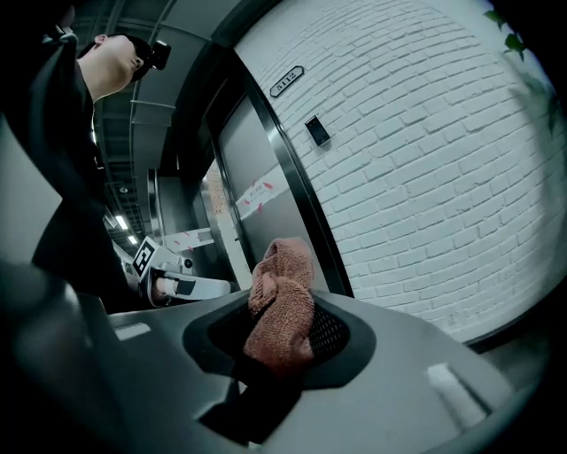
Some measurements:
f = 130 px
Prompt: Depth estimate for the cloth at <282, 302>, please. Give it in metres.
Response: Somewhere near 0.080 metres.

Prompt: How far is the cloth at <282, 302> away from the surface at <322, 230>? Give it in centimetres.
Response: Looks like 53.7 centimetres.

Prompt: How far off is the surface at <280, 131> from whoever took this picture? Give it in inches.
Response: Maybe 25.6 inches.

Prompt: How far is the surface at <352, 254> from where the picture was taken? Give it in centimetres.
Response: It's 55.7 centimetres away.

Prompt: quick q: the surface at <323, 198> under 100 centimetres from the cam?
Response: yes

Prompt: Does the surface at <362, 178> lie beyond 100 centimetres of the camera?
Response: no

